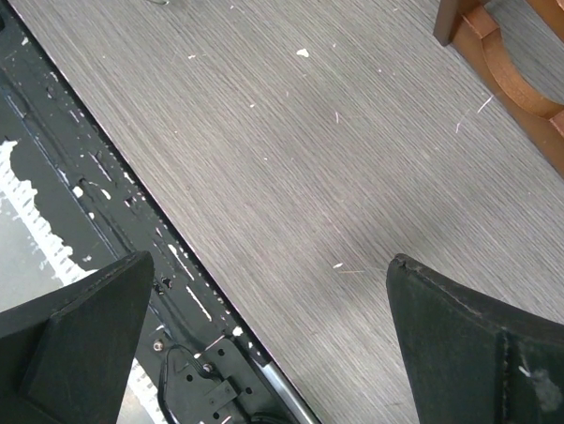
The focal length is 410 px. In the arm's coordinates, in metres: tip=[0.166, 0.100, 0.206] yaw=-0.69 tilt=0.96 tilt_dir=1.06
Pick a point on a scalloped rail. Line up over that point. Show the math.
Scalloped rail: at (558, 132)
Where the gripper would land: (327, 248)
Gap right in the image ≈ 0.158 m
Gap up in the image ≈ 0.077 m
Image right, in the arm's axes = (cos(yaw), sin(yaw)) = (cos(-0.69), sin(-0.69)) = (0.771, -0.637)
Image up, in the arm's axes = (-sin(yaw), cos(yaw)) = (0.637, 0.771)
Move = gap right × image right + gap up × image up = 0.158 × (0.771, -0.637) + 0.077 × (0.637, 0.771) = (0.171, -0.041) m
Goal = tip + move = (0.166, 0.100) + (0.171, -0.041) = (0.337, 0.059) m
Distance to move = √(0.171² + (-0.041)²) = 0.176 m
Already lined up (within 0.02 m)? 0.176 ≥ 0.02, so no
